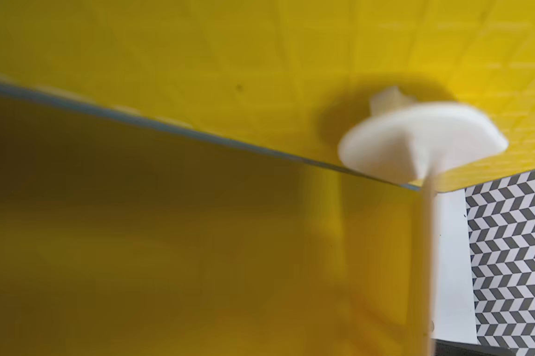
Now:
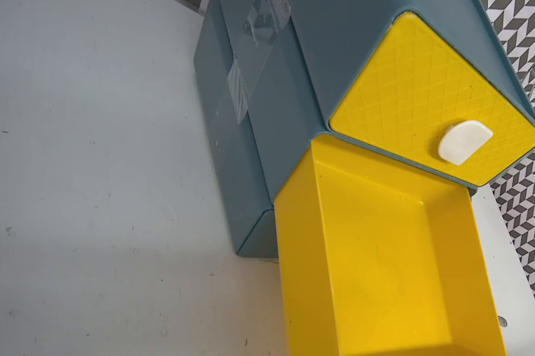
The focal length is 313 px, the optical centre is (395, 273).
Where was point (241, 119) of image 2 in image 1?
out of view
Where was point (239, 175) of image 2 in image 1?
out of view
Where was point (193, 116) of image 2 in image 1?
out of view
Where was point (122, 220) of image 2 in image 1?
out of view
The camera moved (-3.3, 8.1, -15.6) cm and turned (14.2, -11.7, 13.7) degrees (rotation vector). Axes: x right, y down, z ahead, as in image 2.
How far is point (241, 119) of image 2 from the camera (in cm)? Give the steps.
Same point in image 1: out of view, so can't triangulate
Depth ≈ 24.8 cm
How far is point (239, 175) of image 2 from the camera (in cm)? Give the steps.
Same point in image 1: out of view, so can't triangulate
Depth ≈ 25.7 cm
